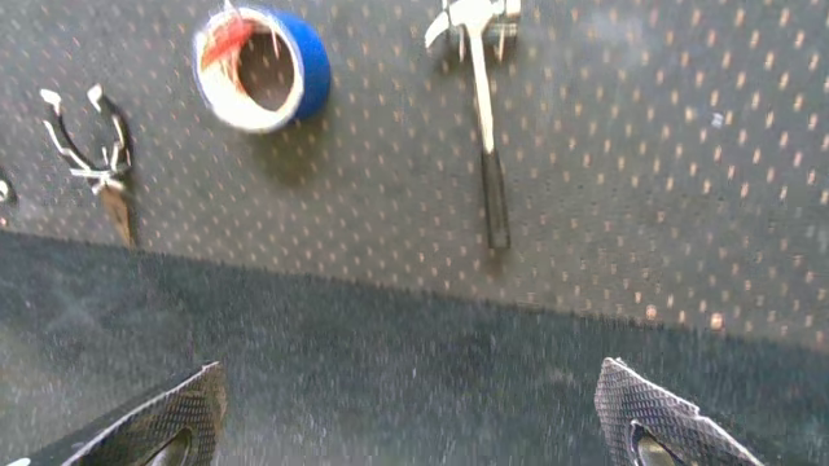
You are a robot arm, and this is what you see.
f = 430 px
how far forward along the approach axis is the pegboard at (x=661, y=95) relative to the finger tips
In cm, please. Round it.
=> About 25 centimeters
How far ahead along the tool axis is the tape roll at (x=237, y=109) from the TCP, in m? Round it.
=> About 0.28 meters
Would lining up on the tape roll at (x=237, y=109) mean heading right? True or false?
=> False
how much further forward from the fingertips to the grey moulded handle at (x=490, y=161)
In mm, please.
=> About 270 millimeters
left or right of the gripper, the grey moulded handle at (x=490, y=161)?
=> Right
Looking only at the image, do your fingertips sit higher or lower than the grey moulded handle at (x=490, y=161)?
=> Lower
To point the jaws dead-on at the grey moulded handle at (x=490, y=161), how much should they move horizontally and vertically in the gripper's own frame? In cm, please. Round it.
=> Right by 6 centimeters, down by 4 centimeters
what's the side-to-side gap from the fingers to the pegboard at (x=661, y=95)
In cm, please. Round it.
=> Right by 18 centimeters
